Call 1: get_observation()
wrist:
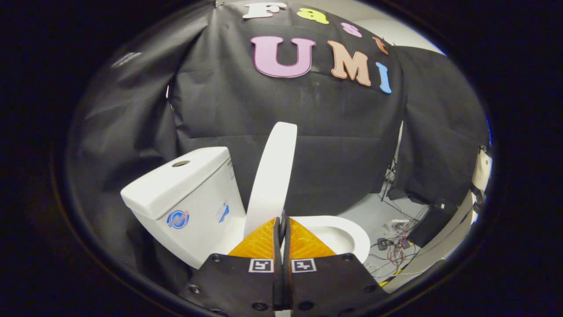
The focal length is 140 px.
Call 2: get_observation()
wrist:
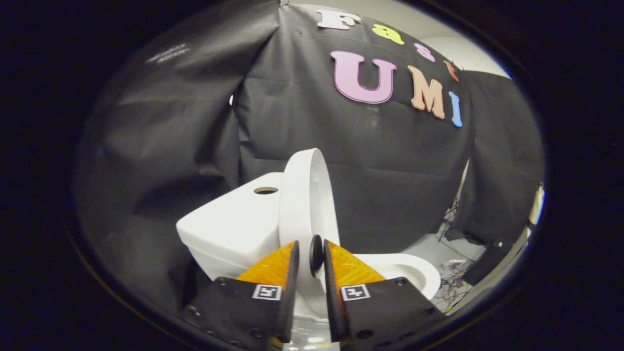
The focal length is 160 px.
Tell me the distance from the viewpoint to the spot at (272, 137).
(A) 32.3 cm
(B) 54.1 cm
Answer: (B)
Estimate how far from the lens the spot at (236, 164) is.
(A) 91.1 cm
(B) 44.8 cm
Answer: (B)
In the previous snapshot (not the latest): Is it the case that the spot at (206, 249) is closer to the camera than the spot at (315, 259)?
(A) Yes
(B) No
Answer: (B)
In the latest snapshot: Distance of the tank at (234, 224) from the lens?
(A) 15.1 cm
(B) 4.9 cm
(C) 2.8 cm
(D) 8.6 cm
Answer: (A)
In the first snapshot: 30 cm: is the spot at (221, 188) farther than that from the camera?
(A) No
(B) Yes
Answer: (B)
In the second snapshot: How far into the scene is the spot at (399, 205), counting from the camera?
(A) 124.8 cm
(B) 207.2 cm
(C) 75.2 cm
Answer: (C)
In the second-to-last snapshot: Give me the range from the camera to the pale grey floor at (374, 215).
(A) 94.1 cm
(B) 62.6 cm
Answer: (A)
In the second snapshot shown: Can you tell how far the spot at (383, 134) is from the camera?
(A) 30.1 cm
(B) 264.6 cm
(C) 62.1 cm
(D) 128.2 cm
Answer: (C)
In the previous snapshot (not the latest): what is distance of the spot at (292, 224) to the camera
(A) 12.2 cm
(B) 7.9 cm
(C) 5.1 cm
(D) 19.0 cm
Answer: (A)
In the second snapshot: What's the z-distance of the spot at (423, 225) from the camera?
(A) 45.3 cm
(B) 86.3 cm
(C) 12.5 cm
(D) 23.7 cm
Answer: (B)
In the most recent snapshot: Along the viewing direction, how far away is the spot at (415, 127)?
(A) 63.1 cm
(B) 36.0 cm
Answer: (A)
